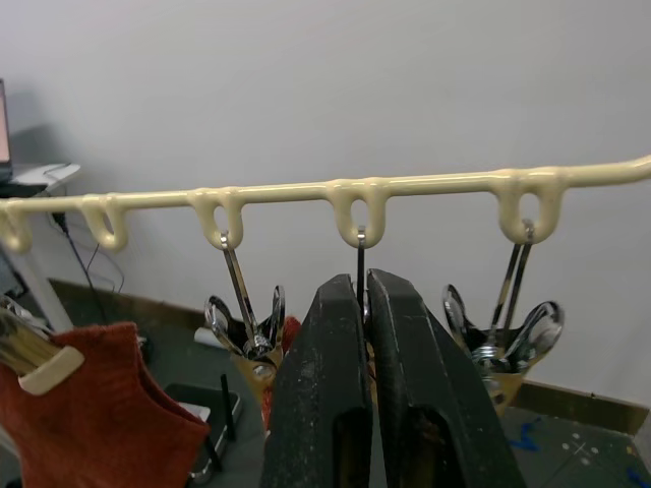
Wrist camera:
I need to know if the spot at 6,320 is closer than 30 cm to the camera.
yes
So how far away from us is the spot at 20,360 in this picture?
16.4 cm
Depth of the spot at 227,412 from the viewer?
91.1 cm
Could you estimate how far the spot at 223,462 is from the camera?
90.9 cm
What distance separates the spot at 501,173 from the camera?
11.0 cm
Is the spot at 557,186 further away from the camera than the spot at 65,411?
no
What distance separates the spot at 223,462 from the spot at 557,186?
100.4 cm
